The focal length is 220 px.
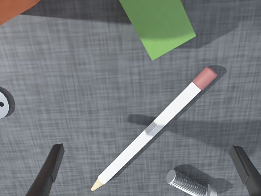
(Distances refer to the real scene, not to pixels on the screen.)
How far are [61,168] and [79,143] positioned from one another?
0.03 meters

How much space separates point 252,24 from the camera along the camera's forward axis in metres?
0.14

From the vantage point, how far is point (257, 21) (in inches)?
5.36

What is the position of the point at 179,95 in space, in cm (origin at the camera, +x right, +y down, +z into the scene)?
(3.4, -0.1, 15.0)

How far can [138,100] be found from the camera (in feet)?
0.52

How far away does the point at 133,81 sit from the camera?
15.1 cm

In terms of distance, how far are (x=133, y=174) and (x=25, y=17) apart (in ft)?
0.47

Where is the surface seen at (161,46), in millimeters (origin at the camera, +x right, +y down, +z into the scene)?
(16, -27, 114)

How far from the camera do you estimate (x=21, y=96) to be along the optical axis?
15.4cm

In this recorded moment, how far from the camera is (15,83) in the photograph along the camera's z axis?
0.15m

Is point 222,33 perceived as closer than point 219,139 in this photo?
Yes

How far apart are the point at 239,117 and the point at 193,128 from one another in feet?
0.11

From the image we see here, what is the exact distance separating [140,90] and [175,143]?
0.05 meters

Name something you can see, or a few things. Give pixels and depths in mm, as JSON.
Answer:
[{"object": "block", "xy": [159, 24], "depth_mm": 110}, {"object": "pencil", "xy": [156, 125], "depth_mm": 156}, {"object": "bolt", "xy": [190, 184], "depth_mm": 175}]

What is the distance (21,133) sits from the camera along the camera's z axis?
0.17 m

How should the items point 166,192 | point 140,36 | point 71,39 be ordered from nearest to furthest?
1. point 140,36
2. point 71,39
3. point 166,192

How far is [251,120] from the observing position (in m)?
0.17

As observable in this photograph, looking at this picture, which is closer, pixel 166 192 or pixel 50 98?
pixel 50 98
